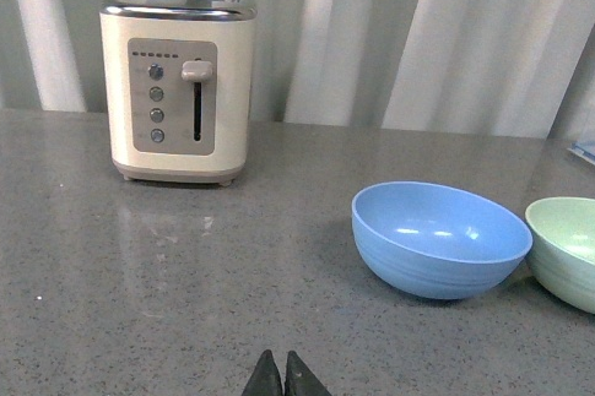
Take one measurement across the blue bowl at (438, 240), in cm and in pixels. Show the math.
Actual span ≈ 11.8 cm
Edge pixels: (352, 225), (522, 259)
Span in pixels = √((522 − 352)² + (259 − 225)²) = 173 px
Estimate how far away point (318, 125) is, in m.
0.784
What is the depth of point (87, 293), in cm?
37.6
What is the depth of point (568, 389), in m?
0.310
